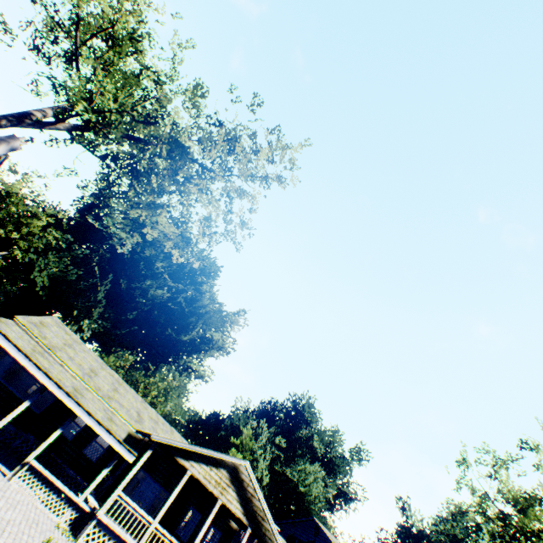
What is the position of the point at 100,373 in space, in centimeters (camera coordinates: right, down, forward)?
(-1267, 758, 2012)

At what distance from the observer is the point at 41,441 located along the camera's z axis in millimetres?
15781

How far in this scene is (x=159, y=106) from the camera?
1433cm

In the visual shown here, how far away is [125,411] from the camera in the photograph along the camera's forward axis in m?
18.3

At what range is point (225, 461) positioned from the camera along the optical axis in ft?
53.3

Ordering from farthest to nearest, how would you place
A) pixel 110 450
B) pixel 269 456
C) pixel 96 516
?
pixel 269 456, pixel 110 450, pixel 96 516

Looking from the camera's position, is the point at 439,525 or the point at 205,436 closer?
the point at 205,436

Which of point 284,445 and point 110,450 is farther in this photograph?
point 284,445

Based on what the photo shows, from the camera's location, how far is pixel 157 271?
44.8m

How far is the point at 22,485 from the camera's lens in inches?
488

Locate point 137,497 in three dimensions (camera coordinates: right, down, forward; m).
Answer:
(-8.05, 13.62, 16.36)

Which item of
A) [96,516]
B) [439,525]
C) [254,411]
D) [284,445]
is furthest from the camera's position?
[439,525]

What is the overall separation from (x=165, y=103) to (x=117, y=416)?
18454 mm

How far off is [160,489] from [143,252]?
36257 mm

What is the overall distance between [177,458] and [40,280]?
33.0 metres

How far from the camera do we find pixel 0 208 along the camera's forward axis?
112 feet

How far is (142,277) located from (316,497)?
4317 centimetres

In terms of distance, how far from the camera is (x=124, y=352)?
62031 mm

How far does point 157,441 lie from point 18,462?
766 centimetres

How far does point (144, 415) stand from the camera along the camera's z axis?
20719 mm

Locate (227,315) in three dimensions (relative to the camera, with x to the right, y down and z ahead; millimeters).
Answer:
(-7881, 7881, 48969)

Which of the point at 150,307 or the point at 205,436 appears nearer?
the point at 150,307

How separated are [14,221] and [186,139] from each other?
123 ft
